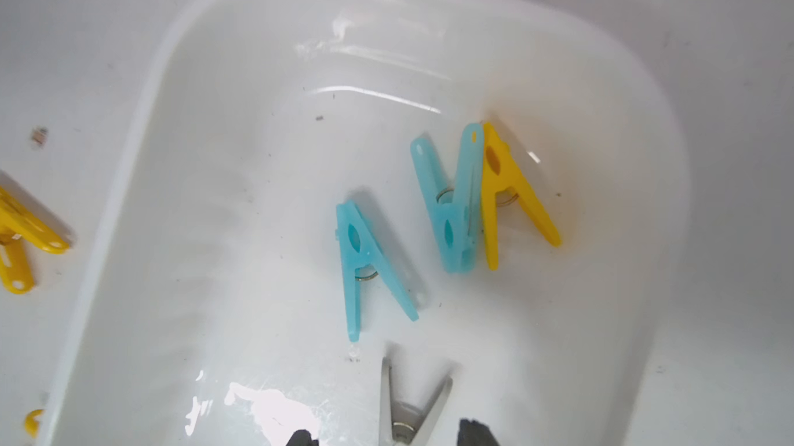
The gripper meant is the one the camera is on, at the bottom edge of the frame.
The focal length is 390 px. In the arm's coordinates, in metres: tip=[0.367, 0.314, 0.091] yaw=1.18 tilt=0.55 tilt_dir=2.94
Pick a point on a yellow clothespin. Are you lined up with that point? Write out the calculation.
Yellow clothespin: pixel (5, 220)
Going straight down, the gripper lands at: (376, 350)
Error right in the image ≈ -0.176 m
Error up in the image ≈ 0.051 m
Image right, in the arm's axes = (cos(yaw), sin(yaw)) = (cos(1.18), sin(1.18)) = (0.381, 0.925)
Image up, in the arm's axes = (-sin(yaw), cos(yaw)) = (-0.925, 0.381)
Move = error right * image right + error up * image up = -0.176 * (0.381, 0.925) + 0.051 * (-0.925, 0.381) = (-0.114, -0.143) m
Goal = tip + move = (0.367, 0.314) + (-0.114, -0.143) = (0.253, 0.171) m
Length of the move = sqrt((-0.114)^2 + (-0.143)^2) = 0.183 m
Lined up (within 0.02 m)? 0.183 >= 0.02, so no
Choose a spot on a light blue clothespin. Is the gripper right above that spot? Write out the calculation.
Light blue clothespin: pixel (360, 252)
Going straight down, the gripper lands at: (376, 350)
Error right in the image ≈ -0.006 m
Error up in the image ≈ 0.039 m
Image right, in the arm's axes = (cos(yaw), sin(yaw)) = (cos(1.18), sin(1.18)) = (0.381, 0.925)
Image up, in the arm's axes = (-sin(yaw), cos(yaw)) = (-0.925, 0.381)
Move = error right * image right + error up * image up = -0.006 * (0.381, 0.925) + 0.039 * (-0.925, 0.381) = (-0.038, 0.009) m
Goal = tip + move = (0.367, 0.314) + (-0.038, 0.009) = (0.329, 0.323) m
Length of the move = sqrt((-0.038)^2 + 0.009^2) = 0.039 m
Lined up (within 0.02 m)? 0.039 >= 0.02, so no
